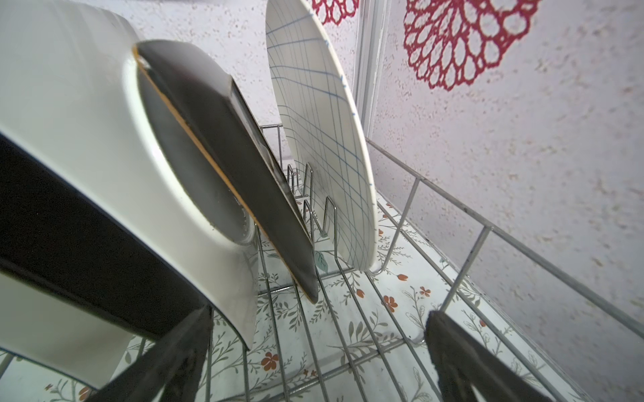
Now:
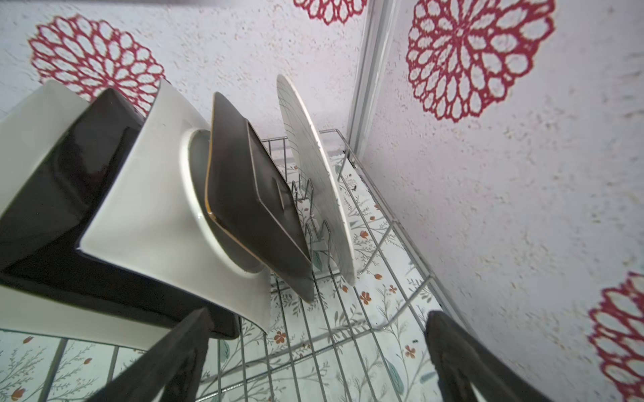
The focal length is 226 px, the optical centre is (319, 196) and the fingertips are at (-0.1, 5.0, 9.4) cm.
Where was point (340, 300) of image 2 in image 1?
[357, 306]
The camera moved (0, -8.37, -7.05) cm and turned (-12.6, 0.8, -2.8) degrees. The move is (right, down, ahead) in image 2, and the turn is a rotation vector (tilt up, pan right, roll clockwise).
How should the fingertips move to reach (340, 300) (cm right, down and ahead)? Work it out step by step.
Same point in image 1: (357, 306)
Lens distortion: small
With the camera's turn undone = (357, 306) rotated by (12.6, -0.8, 2.8) degrees = (347, 251)
Disparity in y = 251 - 300 = -49 px
Pixels from centre = 251 - 196 = 55 px
Depth = (focal length * move down - pixels from centre * move ahead) / disparity = (226 * (-8.37) - 55 * (-7.05)) / (-49) = (-1891.62 - (-387.75)) / (-49) = -1503.87 / (-49) = 30.7 cm
Right of the camera: about 2.8 cm
Down from the camera: about 13.3 cm
From the fingertips = (right, down, depth) - fingertips = (2.8, 13.3, 30.7) - (-0.1, 5.0, 9.4) = (2.9, 8.3, 21.3) cm
If I closed now, would that point be between the fingertips? no
